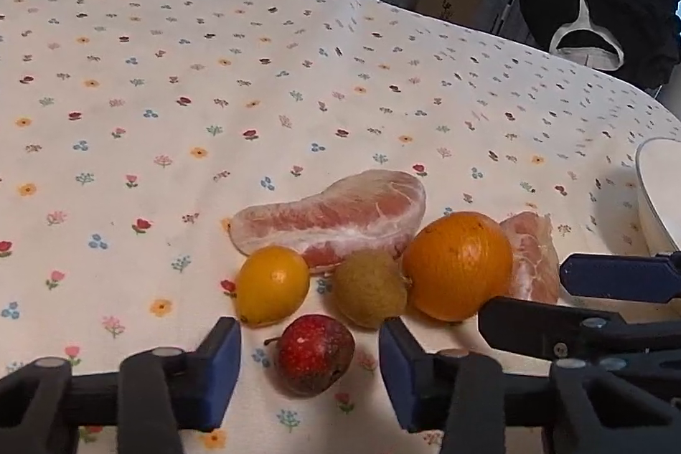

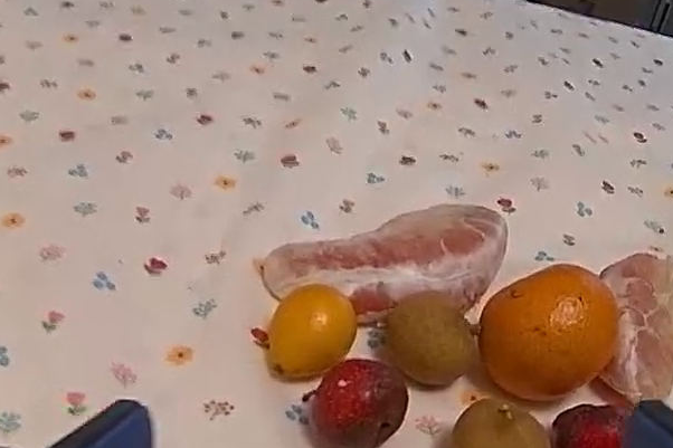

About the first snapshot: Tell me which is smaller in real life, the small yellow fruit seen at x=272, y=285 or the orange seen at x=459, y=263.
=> small yellow fruit
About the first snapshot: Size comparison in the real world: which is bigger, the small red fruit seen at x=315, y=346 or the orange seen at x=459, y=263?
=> orange
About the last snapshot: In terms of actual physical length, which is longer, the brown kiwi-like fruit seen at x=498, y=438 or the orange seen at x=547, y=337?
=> orange
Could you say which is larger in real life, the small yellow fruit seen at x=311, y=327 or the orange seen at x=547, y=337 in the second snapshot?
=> orange
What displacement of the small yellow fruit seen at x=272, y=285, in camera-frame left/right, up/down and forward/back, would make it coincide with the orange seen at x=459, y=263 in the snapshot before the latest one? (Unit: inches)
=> 2.6 right, 0.3 up, 0.2 forward
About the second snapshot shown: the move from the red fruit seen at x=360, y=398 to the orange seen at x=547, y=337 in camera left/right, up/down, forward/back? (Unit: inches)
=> 2.1 right, 0.5 up, 0.9 forward
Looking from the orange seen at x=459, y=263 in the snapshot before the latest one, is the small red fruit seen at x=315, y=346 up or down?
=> down
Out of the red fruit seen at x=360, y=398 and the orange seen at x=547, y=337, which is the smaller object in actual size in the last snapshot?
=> red fruit
